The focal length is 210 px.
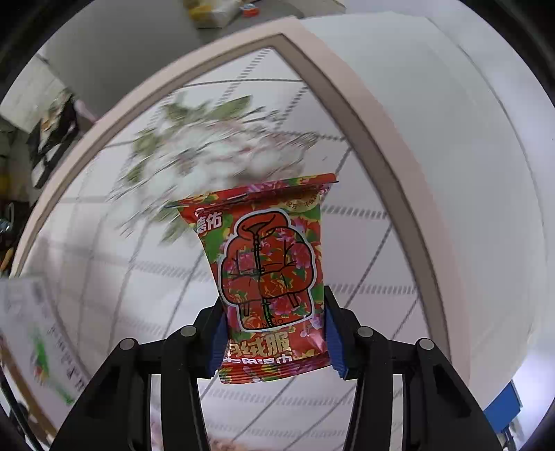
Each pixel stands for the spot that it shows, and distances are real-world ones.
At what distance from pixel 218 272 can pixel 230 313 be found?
21mm

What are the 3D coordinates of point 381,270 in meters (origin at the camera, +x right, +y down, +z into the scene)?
(0.084, 0.028, 0.155)

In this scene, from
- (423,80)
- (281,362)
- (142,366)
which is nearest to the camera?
(142,366)

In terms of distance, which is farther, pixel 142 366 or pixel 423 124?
pixel 423 124

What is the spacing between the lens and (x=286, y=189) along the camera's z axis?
9.7cm

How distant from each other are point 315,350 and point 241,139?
0.158 metres

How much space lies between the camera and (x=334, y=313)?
0.304 ft

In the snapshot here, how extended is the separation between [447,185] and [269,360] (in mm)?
210

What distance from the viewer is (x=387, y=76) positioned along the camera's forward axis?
15.4cm

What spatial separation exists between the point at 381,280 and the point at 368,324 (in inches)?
1.53

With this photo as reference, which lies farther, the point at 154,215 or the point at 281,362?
the point at 154,215

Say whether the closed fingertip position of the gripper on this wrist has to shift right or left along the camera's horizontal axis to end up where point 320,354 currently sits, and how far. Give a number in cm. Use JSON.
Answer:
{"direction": "right", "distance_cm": 2.3}

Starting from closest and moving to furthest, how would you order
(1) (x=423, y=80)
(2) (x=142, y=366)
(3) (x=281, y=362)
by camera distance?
(2) (x=142, y=366) → (3) (x=281, y=362) → (1) (x=423, y=80)

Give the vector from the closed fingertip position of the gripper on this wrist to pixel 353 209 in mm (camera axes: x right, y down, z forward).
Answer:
(59, -57, 27)

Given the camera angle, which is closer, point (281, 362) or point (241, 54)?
point (281, 362)

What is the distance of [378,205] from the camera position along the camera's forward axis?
155 mm

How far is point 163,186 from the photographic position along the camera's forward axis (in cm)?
16.2

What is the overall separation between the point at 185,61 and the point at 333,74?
158 mm

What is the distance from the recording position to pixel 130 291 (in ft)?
0.536

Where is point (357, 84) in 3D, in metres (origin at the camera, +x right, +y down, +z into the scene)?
(0.078, -0.144, 0.155)

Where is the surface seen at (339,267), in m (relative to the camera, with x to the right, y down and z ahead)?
(0.049, 0.024, 0.157)

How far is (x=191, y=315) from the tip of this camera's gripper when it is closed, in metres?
0.084

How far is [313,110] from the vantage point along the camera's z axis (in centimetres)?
15.7

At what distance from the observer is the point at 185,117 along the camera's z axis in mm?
161

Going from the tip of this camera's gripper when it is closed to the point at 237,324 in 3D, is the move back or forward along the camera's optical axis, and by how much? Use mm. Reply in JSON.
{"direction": "back", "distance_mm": 31}

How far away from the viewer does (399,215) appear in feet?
0.507

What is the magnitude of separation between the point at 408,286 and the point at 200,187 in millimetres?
192
